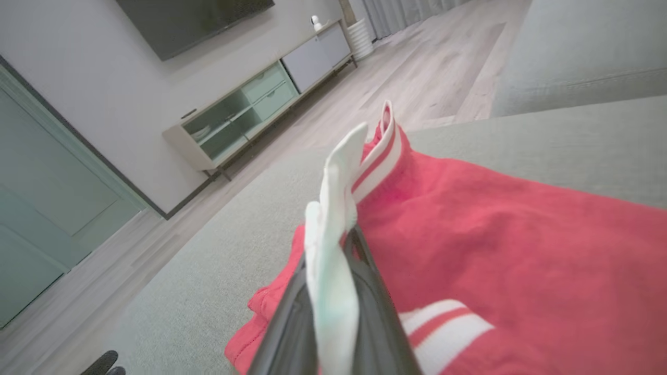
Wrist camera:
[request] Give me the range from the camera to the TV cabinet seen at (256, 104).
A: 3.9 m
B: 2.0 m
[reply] B
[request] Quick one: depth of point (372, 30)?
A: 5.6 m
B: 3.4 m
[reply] B
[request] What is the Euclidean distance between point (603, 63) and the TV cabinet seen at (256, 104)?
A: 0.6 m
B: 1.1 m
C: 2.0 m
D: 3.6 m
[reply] C
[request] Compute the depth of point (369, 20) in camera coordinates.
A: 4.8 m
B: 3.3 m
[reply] B
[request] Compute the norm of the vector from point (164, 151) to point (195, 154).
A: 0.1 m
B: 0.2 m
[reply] B
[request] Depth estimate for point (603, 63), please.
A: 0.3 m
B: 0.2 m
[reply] A
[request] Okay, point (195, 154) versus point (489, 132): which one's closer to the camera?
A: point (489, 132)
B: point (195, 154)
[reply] A
